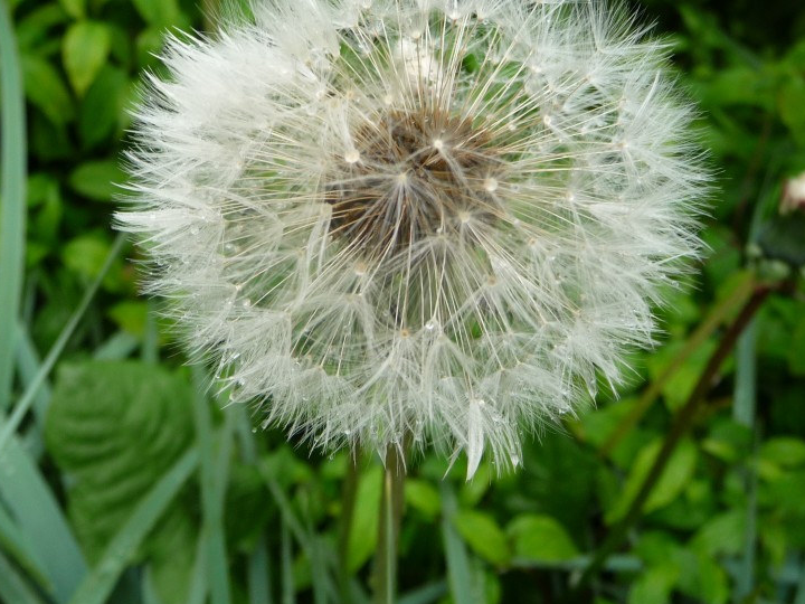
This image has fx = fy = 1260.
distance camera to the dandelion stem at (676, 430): 16.4cm
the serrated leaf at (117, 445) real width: 2.7cm
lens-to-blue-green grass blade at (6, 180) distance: 17.1cm
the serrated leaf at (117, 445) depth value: 17.1cm
